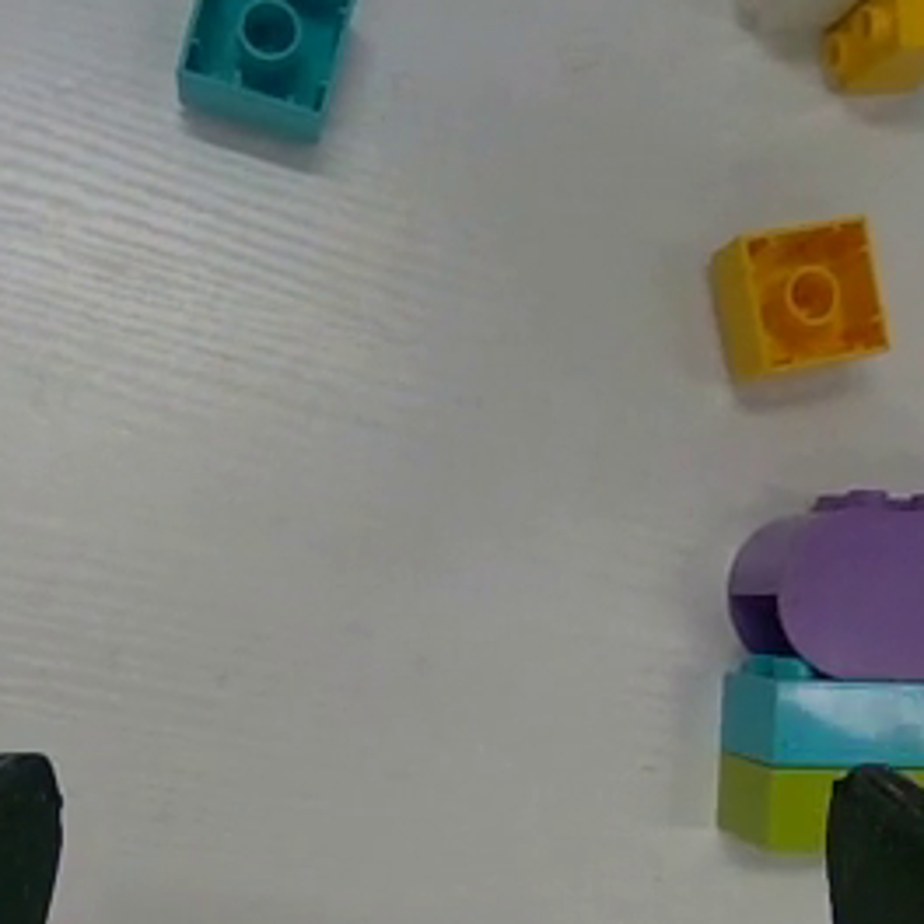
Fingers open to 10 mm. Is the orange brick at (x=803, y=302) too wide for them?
Yep
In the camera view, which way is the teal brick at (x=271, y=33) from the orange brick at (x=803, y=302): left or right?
Left
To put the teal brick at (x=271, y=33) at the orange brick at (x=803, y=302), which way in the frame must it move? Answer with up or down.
Down
